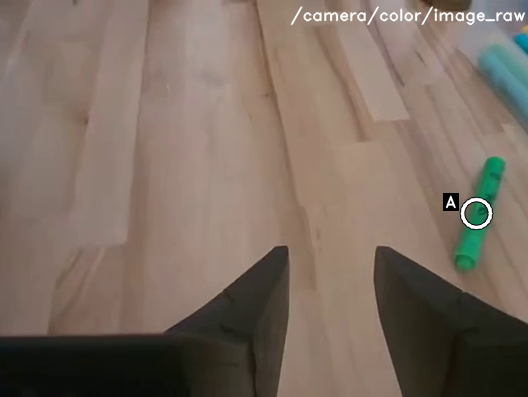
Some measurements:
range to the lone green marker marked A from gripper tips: 9.0 inches
